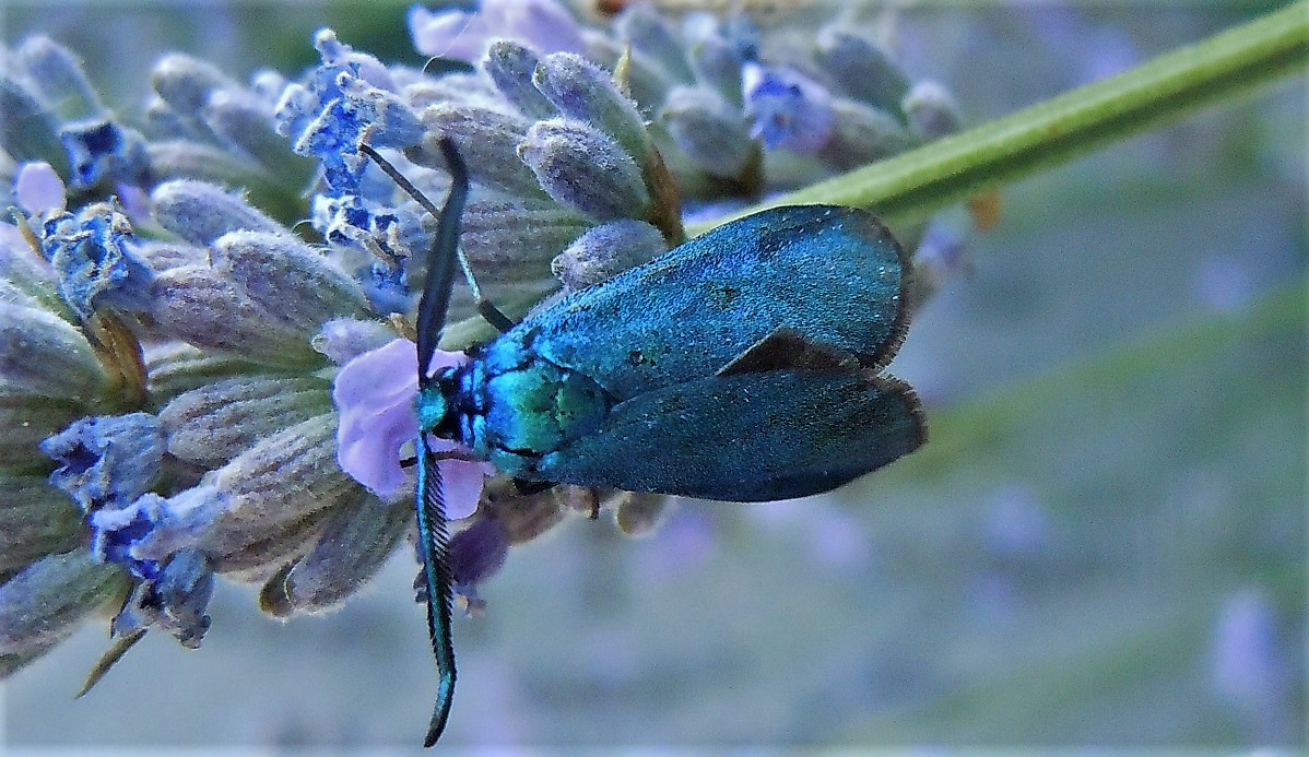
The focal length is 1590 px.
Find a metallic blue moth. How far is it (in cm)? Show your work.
Location: (676, 376)
Opposite edges: (415, 445), (907, 314)
Size in pixels = sqrt((907 - 415)**2 + (445 - 314)**2) = 509 px
True size ~ 1.3 cm
Distance = focal length * true size / size in pixels = 1590 * 1.3 / 509 = 4.1 cm
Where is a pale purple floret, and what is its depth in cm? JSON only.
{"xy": [394, 425], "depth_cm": 4.1}
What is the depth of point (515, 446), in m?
0.041
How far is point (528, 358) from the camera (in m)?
0.041
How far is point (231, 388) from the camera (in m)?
0.041
